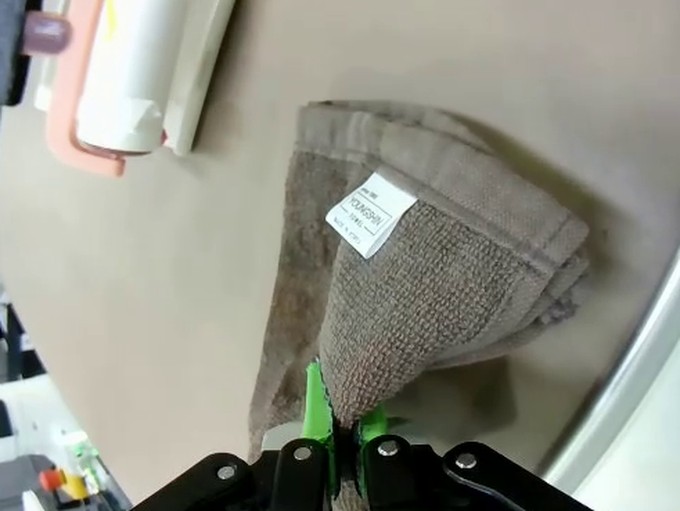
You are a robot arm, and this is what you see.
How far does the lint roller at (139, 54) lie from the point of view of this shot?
approximately 8.6 in
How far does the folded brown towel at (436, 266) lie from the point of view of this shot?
approximately 5.2 in
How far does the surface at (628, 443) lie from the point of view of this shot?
approximately 6.0 in
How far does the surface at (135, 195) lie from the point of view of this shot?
approximately 13.5 in
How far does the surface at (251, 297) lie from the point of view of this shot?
approximately 10.7 in
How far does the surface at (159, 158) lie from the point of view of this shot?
approximately 12.6 in
